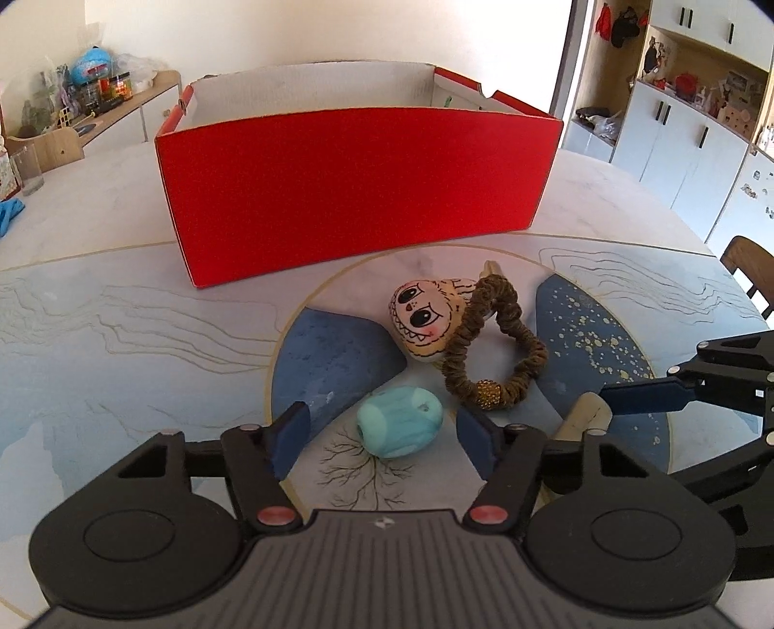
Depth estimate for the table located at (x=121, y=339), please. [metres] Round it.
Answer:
The table located at (x=121, y=339) sits about 0.19 metres away.
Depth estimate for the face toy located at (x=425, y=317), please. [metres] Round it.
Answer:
The face toy located at (x=425, y=317) sits about 0.18 metres away.
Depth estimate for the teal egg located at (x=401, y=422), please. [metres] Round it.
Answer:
The teal egg located at (x=401, y=422) sits about 0.15 metres away.
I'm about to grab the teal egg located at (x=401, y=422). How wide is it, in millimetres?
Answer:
Probably around 38 millimetres.
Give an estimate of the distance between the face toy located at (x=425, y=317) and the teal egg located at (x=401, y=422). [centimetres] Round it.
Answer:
The distance is about 6 centimetres.
